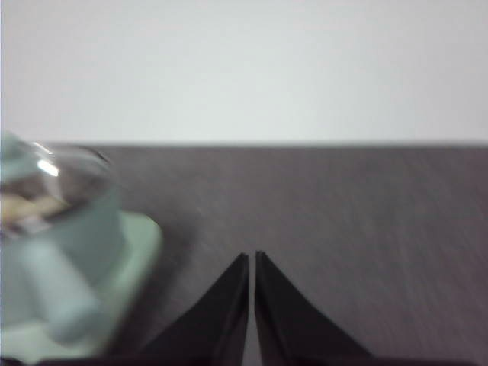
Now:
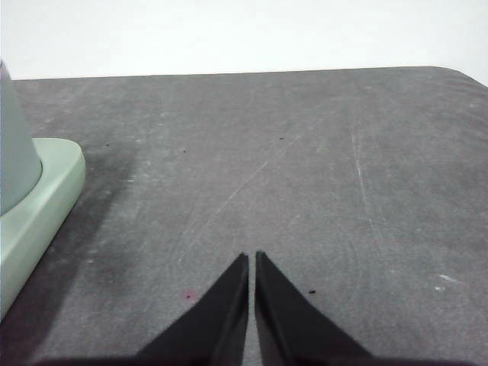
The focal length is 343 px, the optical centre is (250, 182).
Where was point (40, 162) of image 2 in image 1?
[122, 235]
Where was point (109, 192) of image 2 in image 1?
[172, 260]
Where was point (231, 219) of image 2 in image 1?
hidden
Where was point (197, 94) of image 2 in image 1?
[253, 163]
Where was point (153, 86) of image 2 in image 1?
[214, 152]
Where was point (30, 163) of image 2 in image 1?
[119, 240]
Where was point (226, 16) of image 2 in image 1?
[284, 94]
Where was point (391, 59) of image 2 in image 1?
[442, 136]
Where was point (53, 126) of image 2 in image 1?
[129, 189]
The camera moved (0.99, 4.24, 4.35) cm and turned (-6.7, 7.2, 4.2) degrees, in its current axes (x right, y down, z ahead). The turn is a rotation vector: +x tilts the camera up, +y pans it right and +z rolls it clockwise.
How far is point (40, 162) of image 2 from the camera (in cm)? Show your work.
Match in image 1: (122, 235)
Lens distortion: small
Without the rotation = (122, 235) rotated by (6.7, -7.2, -4.2) degrees = (75, 208)
Parallax in y = 208 - 162 = 46 px
Pixels from centre = 208 - 182 = 26 px
Depth = (focal length · move down - pixels from centre · move ahead) / parallax = (343 · 4.24 - 26 · 4.35) / 46 = (1454.32 - 113.1) / 46 = 1341.22 / 46 = 29.2 cm
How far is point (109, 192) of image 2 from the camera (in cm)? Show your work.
Match in image 1: (172, 260)
Lens distortion: small
Without the rotation = (172, 260) rotated by (6.7, -7.2, -4.2) degrees = (132, 228)
Parallax in y = 228 - 192 = 36 px
Pixels from centre = 228 - 182 = 46 px
Depth = (focal length · move down - pixels from centre · move ahead) / parallax = (343 · 4.24 - 46 · 4.35) / 36 = (1454.32 - 200.1) / 36 = 1254.22 / 36 = 34.8 cm
